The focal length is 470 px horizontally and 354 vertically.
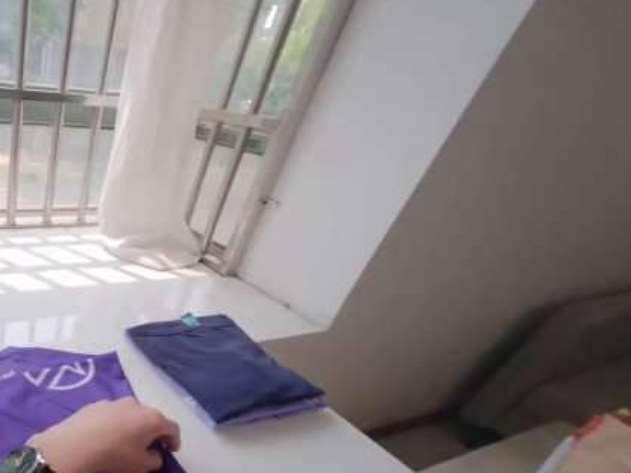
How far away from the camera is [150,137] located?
1.047 m

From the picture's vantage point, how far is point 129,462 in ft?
1.073

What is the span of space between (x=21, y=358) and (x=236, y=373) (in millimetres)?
265

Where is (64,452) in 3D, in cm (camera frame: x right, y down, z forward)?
(-16.1, 20.4, 28.3)

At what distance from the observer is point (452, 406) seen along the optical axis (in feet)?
4.885

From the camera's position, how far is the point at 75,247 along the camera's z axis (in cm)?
104.9

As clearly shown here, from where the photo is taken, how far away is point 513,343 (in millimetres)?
1415

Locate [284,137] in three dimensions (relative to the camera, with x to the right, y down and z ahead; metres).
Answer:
(-0.062, -0.250, 1.011)

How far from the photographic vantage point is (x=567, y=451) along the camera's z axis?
80.2 centimetres

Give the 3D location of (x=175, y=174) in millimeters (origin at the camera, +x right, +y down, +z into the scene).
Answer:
(-300, -196, 1104)

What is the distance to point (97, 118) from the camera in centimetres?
109.3

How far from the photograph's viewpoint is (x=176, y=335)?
60.2 centimetres

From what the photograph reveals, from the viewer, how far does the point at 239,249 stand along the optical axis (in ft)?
3.580
